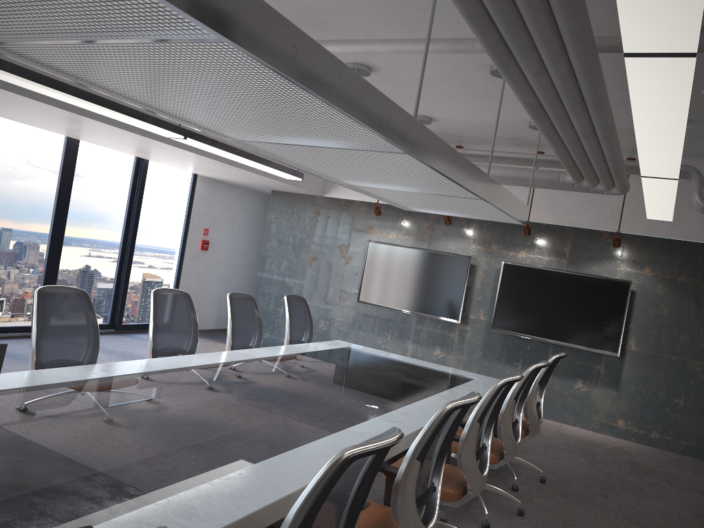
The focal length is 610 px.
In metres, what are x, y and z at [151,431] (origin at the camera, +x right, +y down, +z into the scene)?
(-0.90, 0.75, 2.75)

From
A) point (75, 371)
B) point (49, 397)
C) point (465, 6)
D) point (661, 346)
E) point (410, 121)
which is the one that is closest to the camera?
point (465, 6)

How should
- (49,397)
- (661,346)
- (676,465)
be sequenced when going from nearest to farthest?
(49,397) < (676,465) < (661,346)

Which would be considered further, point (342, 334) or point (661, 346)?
point (342, 334)

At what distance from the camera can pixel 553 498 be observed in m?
4.98

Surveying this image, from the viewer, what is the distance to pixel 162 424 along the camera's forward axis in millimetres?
2867

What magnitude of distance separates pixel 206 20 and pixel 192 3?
0.07 meters

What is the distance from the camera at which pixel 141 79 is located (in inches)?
110

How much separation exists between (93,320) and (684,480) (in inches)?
229

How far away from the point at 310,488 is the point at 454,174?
2806mm

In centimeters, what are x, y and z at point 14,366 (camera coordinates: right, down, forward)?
(-343, 104, 620)

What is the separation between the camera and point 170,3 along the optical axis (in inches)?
67.9

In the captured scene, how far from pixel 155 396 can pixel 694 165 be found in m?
6.43

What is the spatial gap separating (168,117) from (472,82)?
112 inches

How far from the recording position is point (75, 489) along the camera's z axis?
6.73ft

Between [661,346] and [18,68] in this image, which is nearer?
[18,68]

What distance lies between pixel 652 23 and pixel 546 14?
98 centimetres

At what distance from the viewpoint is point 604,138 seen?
4318 millimetres

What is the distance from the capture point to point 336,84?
8.47ft

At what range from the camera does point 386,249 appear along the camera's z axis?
901 centimetres

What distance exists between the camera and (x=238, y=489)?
2.27m

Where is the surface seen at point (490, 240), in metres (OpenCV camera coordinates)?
(1.92, -0.32, 8.45)

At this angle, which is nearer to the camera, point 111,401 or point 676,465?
point 111,401
